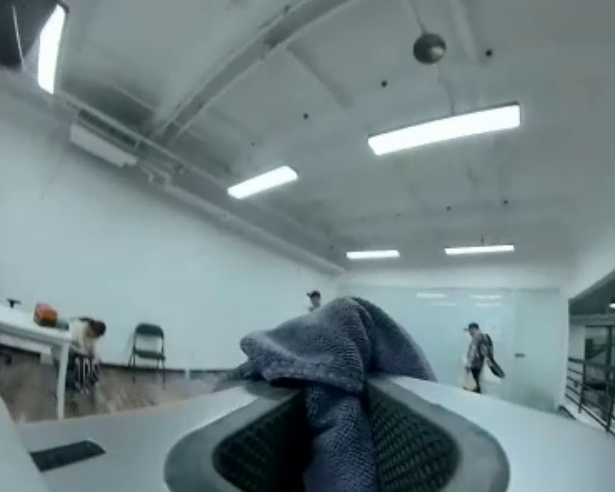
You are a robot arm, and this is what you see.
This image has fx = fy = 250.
Operator: Is the gap between the camera and the surface at [185, 207] smaller than 2.4 metres?
Robot: No
Operator: What distance is the surface at [160, 306] from the camera at? Measure in m. A rough figure will do.
Robot: Roughly 3.8 metres
Operator: From where this photo was taken, how far away is the surface at [487, 220]? Measure in m. A rough figure will do.
Robot: Roughly 4.3 metres
